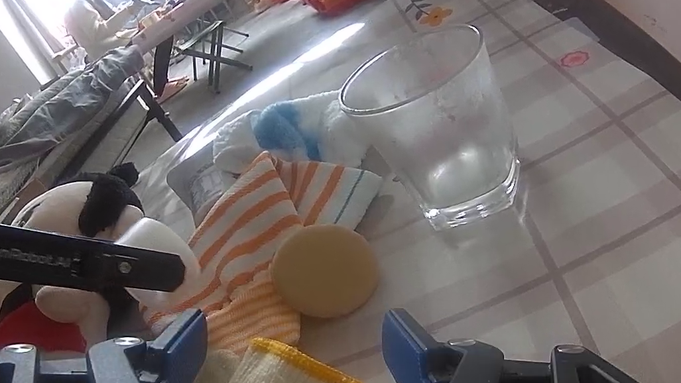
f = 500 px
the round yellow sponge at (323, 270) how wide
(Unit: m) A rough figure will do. 0.05
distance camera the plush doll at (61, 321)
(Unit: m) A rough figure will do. 0.25
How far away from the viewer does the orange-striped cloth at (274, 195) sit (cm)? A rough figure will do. 28
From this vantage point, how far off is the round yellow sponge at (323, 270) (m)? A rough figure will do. 0.24
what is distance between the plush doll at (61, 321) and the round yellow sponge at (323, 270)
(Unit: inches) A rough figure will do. 6
